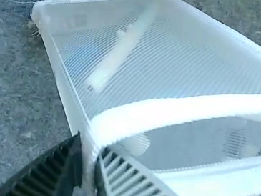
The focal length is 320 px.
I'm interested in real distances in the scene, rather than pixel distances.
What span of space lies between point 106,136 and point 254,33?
25.6 cm

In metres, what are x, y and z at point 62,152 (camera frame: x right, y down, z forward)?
(-0.026, 0.021, 0.124)

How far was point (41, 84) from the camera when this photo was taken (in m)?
0.288

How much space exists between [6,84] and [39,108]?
0.038 metres

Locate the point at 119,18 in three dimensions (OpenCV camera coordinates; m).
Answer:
(-0.010, -0.070, 0.287)

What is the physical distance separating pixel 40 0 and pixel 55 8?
0.026 metres

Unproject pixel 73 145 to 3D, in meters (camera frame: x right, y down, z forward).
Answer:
(-0.023, 0.019, 0.128)

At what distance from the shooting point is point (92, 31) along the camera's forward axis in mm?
280

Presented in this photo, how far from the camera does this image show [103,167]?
113 millimetres

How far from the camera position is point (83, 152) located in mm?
128

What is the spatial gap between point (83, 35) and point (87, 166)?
6.85 inches

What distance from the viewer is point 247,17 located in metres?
0.330

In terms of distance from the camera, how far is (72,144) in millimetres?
129

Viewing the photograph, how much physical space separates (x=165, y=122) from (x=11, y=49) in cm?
21.0

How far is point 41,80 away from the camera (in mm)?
289

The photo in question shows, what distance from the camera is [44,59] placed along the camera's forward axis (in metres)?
0.290

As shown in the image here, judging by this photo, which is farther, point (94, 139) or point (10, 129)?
point (10, 129)

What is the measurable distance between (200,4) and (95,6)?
0.346ft

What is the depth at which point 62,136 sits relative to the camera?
0.289 metres

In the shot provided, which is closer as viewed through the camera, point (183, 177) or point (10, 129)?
point (183, 177)
